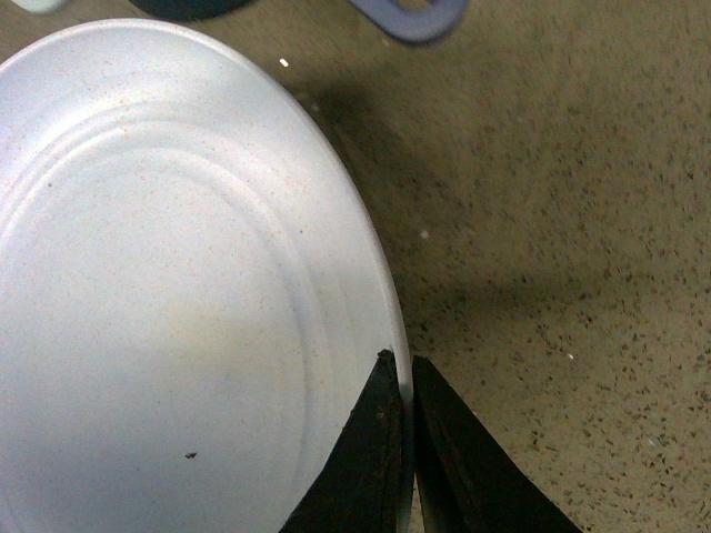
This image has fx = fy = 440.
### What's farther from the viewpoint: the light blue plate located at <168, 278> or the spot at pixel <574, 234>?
The spot at pixel <574, 234>, I'd say.

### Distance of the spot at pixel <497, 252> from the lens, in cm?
Looks like 21.3 cm.

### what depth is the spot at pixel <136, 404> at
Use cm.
It's roughly 14.1 cm from the lens.

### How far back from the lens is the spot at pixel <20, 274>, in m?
0.164 m.

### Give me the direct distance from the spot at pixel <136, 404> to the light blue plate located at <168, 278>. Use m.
I'd say 0.042 m.

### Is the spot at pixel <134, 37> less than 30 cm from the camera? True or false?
true

